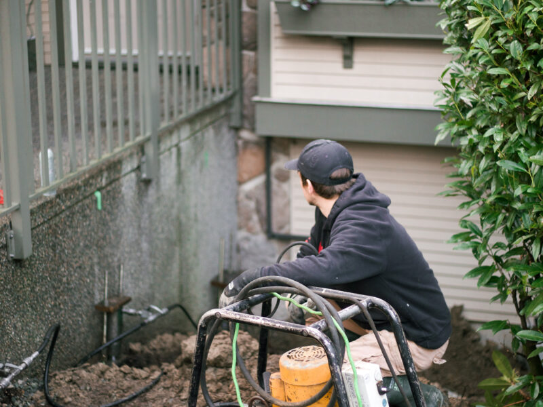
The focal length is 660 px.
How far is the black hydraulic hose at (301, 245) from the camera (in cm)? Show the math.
Edges: (276, 261), (318, 251)
Real size ≈ 21.4 cm
Apparent size = √((318 − 276)² + (261 − 251)²) = 43 px
Depth = focal length × real size / apparent size = 660 × 21.4 / 43 = 328.5 cm
